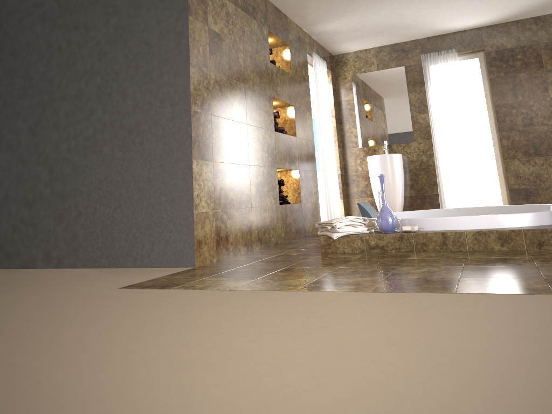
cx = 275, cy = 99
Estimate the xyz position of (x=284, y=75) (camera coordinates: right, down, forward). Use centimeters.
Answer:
(9, -27, 508)

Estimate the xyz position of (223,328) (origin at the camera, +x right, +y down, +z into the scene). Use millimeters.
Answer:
(-169, 742, 1511)

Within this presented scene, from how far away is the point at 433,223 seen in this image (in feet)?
10.7

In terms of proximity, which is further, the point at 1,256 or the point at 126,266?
the point at 1,256

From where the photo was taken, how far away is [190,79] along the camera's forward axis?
337cm

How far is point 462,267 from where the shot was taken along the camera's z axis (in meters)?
2.39

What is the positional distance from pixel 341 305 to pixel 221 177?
196 centimetres

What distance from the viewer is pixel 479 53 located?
630 cm

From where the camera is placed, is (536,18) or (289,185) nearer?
(289,185)

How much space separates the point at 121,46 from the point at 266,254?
1986mm

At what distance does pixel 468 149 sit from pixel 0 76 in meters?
5.36

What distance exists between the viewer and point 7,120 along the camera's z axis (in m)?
4.10

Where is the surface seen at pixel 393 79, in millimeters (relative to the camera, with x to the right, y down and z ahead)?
(1669, -288, 6602)

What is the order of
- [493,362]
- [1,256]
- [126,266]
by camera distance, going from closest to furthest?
[493,362], [126,266], [1,256]

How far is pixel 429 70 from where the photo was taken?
21.1 feet

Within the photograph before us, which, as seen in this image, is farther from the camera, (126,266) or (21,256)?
(21,256)

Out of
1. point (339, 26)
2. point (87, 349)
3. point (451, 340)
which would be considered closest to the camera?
point (451, 340)

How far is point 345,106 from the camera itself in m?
6.83

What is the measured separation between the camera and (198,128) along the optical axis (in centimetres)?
337

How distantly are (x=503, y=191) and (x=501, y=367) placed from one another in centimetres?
546

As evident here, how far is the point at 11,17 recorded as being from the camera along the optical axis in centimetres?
432

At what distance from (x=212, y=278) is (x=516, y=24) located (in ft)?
17.5

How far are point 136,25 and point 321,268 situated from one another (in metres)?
2.30
